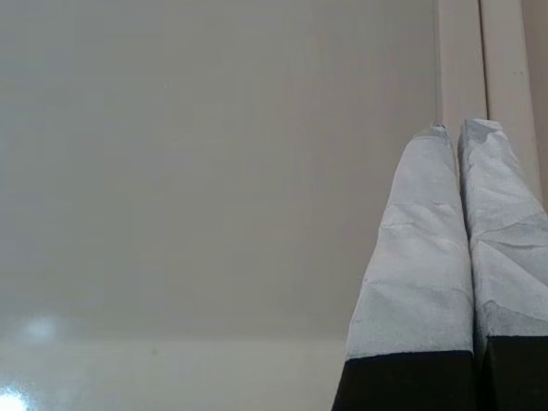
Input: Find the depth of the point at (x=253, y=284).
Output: 0.163 m
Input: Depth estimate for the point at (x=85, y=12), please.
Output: 0.206 m
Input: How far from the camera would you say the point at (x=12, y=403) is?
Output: 0.165 m
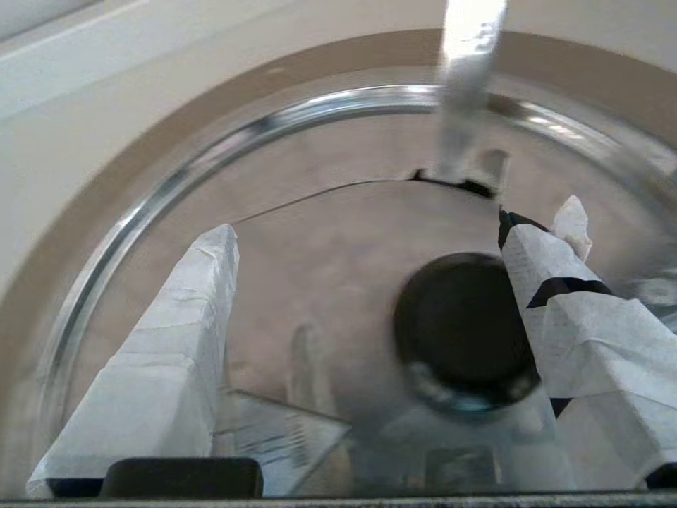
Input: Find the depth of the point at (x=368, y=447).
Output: 0.132 m
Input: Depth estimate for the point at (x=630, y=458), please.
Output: 0.068 m
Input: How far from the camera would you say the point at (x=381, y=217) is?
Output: 0.166 m
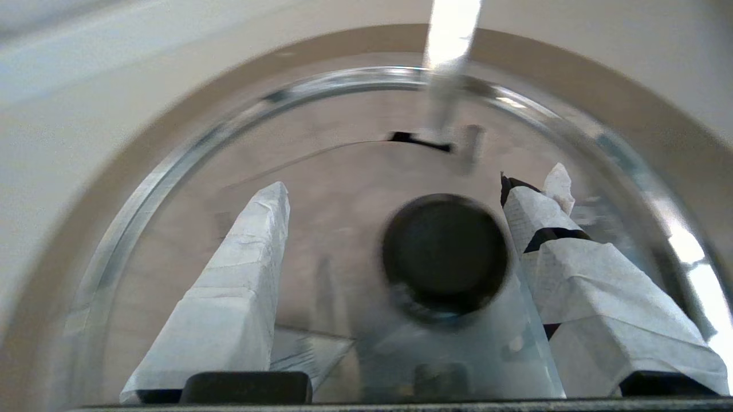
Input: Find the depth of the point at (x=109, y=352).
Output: 0.148 m
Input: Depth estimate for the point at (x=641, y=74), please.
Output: 0.166 m
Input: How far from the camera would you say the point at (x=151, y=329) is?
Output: 0.150 m
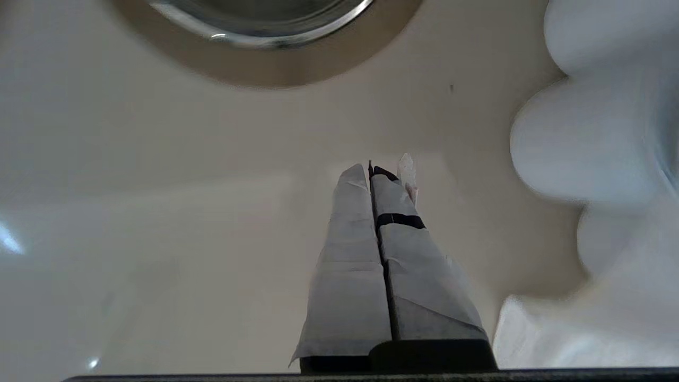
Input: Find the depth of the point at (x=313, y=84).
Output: 0.294 m
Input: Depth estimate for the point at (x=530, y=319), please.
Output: 0.320 m
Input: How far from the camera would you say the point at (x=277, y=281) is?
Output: 0.301 m
